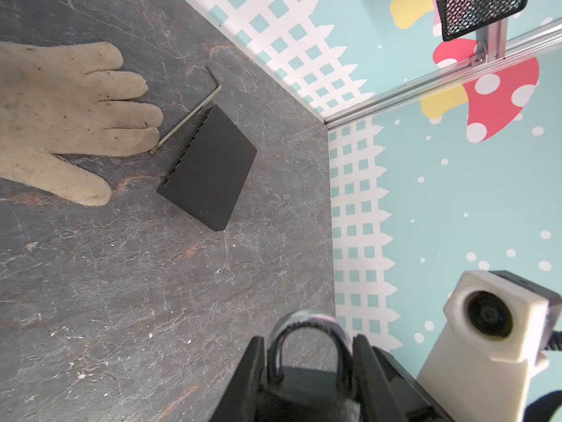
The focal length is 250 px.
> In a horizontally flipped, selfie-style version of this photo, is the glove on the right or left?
right
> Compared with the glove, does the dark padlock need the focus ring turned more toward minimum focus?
yes
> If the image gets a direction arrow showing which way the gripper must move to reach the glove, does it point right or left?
left
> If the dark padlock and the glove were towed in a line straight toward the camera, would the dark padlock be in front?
yes
